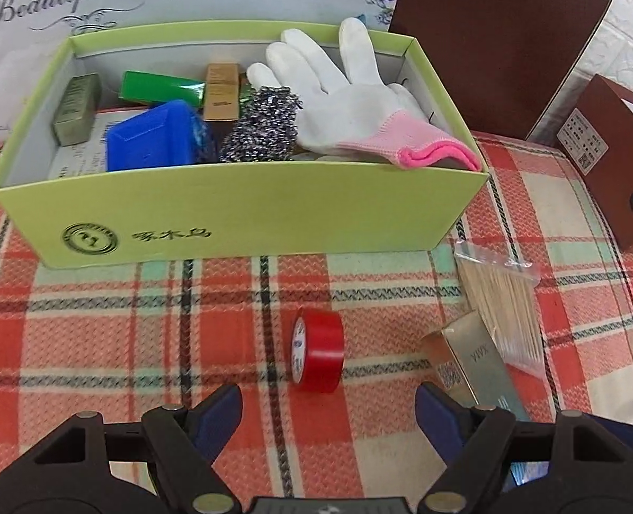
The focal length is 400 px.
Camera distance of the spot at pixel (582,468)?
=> 0.055 m
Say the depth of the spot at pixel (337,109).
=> 0.244 m
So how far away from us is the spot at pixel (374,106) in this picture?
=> 0.246 m
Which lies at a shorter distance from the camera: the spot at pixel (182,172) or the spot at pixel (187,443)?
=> the spot at pixel (187,443)
